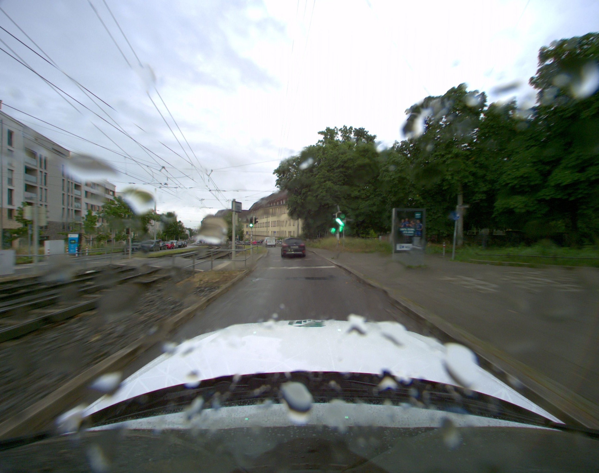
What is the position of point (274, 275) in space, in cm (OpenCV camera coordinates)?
(-115, 159, 894)

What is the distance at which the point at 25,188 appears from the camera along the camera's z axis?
118ft

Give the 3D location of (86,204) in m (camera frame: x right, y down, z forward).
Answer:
(-53.52, -7.54, 55.10)

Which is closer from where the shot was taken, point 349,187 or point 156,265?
point 156,265

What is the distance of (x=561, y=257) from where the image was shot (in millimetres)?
9171

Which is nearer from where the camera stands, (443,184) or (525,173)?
(525,173)

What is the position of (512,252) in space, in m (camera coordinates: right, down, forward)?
(9.76, 0.81, 10.49)

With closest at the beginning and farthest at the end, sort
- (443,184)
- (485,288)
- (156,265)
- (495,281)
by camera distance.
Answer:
(485,288) → (495,281) → (156,265) → (443,184)

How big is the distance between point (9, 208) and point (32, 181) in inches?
319

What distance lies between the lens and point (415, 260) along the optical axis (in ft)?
32.6

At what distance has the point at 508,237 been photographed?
78.9 ft

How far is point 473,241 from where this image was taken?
26744 mm

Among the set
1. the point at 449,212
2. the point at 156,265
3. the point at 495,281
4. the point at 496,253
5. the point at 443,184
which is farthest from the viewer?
the point at 449,212

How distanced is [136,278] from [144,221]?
98.6ft

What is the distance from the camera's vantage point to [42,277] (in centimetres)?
929

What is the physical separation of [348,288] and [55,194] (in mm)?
62269

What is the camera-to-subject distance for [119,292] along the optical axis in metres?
5.90

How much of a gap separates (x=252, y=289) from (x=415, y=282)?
4.79 m

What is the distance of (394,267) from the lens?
961 cm

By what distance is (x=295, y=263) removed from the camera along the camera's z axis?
41.9ft

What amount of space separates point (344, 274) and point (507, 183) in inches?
725

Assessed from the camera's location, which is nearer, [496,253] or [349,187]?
[496,253]

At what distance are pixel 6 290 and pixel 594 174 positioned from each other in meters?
28.1
